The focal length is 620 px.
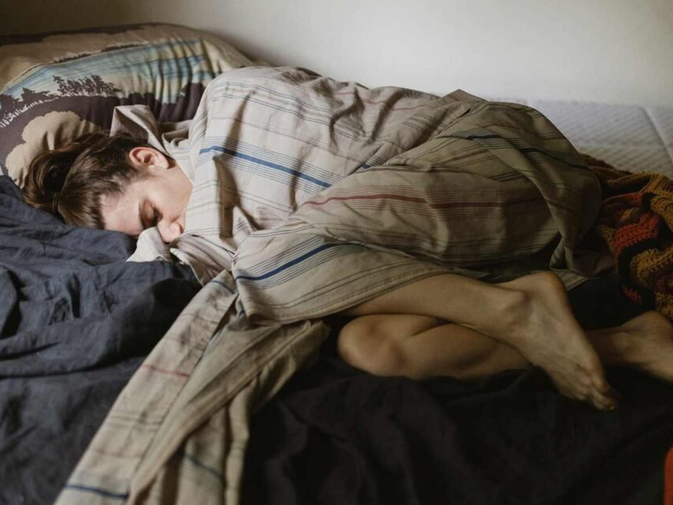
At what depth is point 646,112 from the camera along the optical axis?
1617 mm

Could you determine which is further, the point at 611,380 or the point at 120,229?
the point at 120,229

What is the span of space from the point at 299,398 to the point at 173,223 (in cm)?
56

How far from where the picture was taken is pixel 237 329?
868 millimetres

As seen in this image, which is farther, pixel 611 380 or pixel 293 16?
pixel 293 16

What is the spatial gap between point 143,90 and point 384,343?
92cm

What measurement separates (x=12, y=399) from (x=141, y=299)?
0.20 meters

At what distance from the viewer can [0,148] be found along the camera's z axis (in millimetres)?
1314

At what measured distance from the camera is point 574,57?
1665mm

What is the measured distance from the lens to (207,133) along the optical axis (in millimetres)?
1168

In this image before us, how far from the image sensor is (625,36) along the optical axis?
1617 millimetres

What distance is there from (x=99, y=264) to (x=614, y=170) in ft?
3.20

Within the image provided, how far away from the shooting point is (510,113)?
1.10 m

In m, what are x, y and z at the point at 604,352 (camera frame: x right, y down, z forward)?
(0.36, 0.14, 0.85)

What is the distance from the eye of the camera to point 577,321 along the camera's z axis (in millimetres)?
839

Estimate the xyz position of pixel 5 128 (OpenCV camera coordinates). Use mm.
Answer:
(-697, -262, 1322)

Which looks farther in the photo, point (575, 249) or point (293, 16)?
point (293, 16)

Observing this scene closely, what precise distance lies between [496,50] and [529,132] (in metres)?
0.69

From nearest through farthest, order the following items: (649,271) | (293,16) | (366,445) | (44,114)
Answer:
(366,445) → (649,271) → (44,114) → (293,16)

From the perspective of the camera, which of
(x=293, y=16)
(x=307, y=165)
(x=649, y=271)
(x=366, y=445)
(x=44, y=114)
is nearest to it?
(x=366, y=445)

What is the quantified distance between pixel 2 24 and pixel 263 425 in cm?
158

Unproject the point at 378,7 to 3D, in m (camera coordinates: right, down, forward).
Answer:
(0.11, -0.64, 1.64)

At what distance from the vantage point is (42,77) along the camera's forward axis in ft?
4.47
